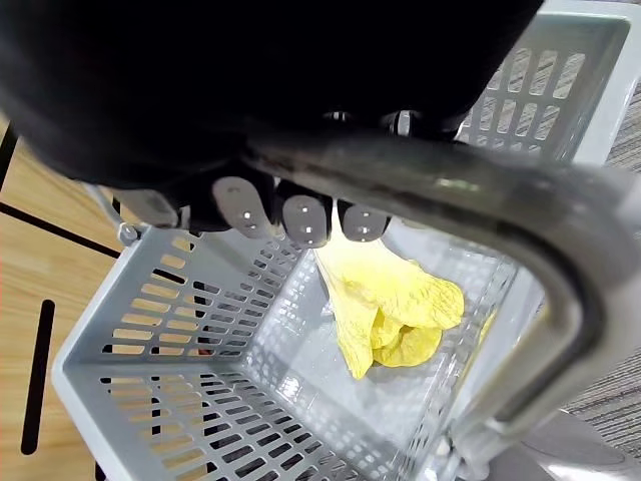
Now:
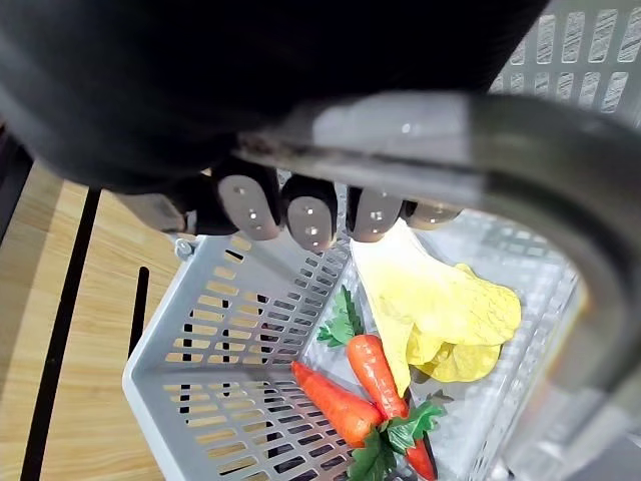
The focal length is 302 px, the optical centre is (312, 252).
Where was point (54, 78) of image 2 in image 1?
on the gripper
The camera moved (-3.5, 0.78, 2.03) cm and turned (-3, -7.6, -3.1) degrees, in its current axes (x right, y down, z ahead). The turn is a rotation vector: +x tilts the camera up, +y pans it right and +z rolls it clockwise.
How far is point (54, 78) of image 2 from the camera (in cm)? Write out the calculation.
In image 1: it moves with the camera, so can't triangulate
Estimated depth ~ 4.5 cm
